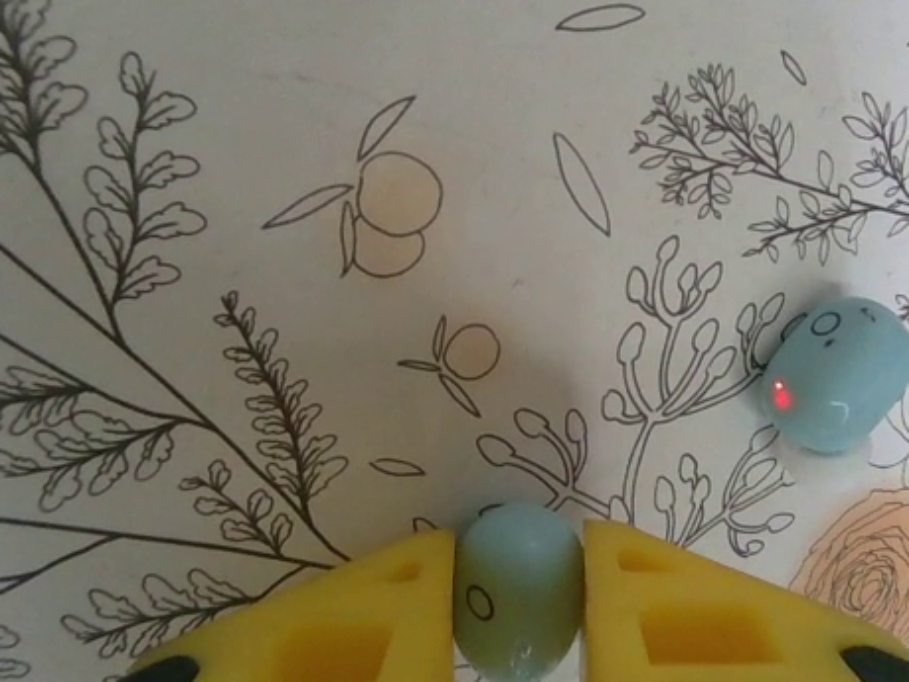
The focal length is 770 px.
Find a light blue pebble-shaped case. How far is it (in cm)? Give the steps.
Location: (844, 364)
Edge pixels: (786, 439), (888, 310)
Span in pixels = √((888 − 786)² + (439 − 310)²) = 164 px
Real span ≈ 2.1 cm
Distance from the camera = focal length × real span / span in pixels = 770 × 2.1 / 164 = 9.9 cm
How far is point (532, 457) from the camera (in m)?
0.096
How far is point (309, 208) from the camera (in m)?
0.078
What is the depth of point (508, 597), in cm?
8.4
